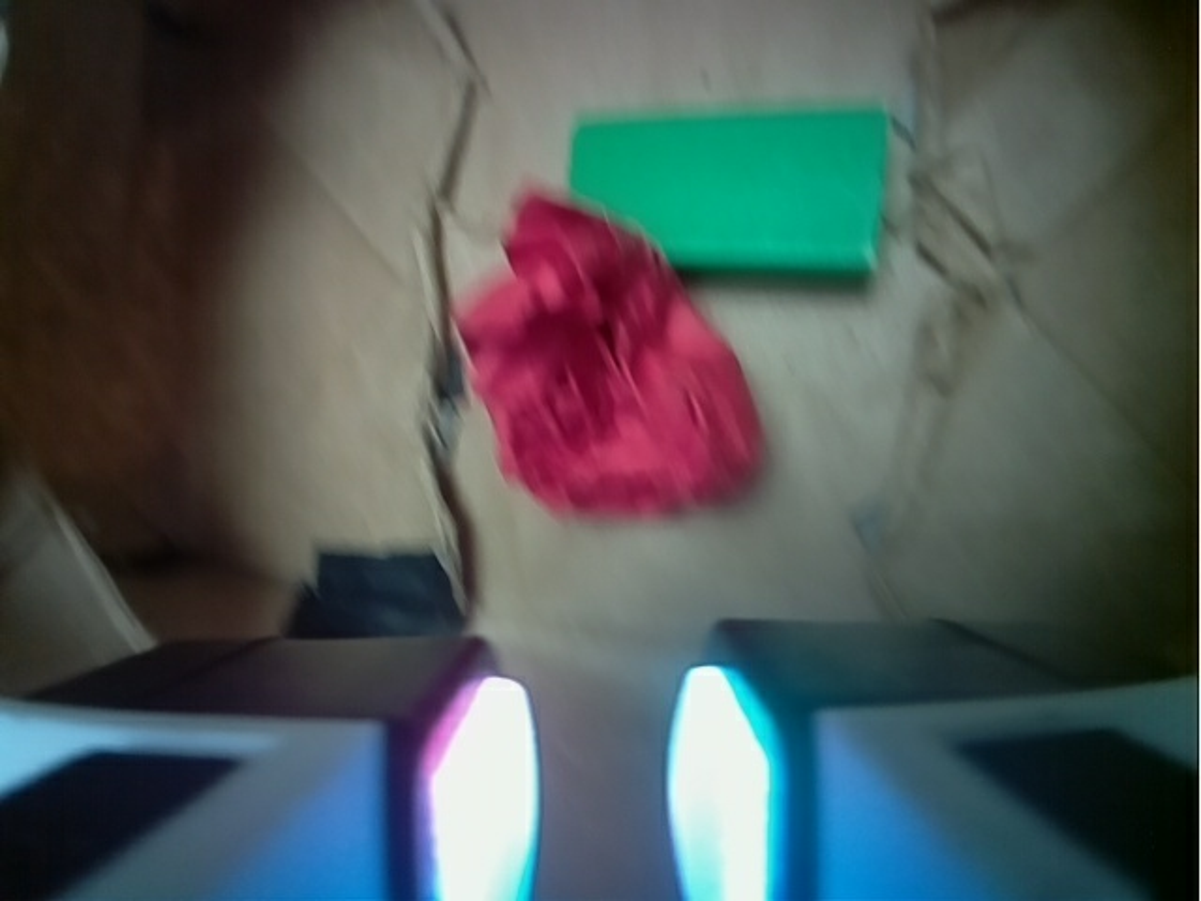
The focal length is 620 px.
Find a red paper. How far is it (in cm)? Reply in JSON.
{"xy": [610, 389], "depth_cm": 11.6}
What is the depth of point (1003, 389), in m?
0.11
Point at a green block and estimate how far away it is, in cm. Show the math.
Position in the image: (740, 188)
Opposite edges: (573, 191), (882, 191)
Span in the image = 882 - 573 = 309 px
Physical span ~ 6.0 cm
Distance from the camera = focal length * physical span / span in the image = 620 * 6.0 / 309 = 12.0 cm
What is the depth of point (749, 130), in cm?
11.6
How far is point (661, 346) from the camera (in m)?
0.12
